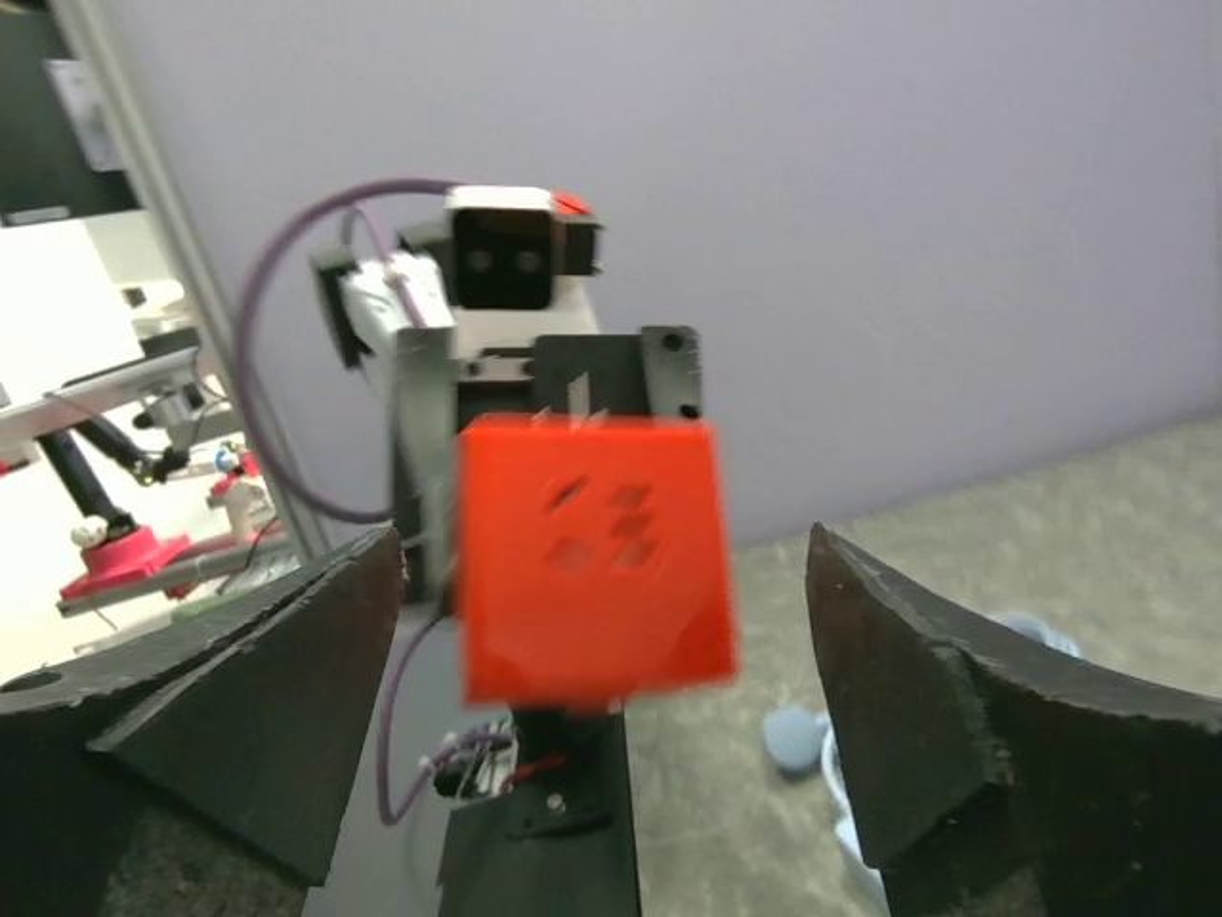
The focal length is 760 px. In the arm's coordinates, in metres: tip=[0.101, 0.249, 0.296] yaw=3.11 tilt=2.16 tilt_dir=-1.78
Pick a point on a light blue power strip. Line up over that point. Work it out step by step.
Light blue power strip: pixel (799, 740)
Going straight down, the gripper lands at: (634, 667)
Error right in the picture ≈ 0.045 m
Error up in the picture ≈ 0.269 m (as if seen from straight overhead; perspective puts the point's pixel below the landing spot)
Picture right, in the arm's axes = (cos(yaw), sin(yaw)) = (cos(3.11), sin(3.11)) = (-1.000, 0.032)
Picture up, in the arm's axes = (-sin(yaw), cos(yaw)) = (-0.032, -1.000)
Move = error right × picture right + error up × picture up = 0.045 × (-1.000, 0.032) + 0.269 × (-0.032, -1.000) = (-0.054, -0.268) m
Target = tip + move = (0.101, 0.249) + (-0.054, -0.268) = (0.047, -0.019) m
Length of the move = √((-0.054)² + (-0.268)²) = 0.273 m
Lined up already (within 0.02 m)? 0.273 ≥ 0.02, so no
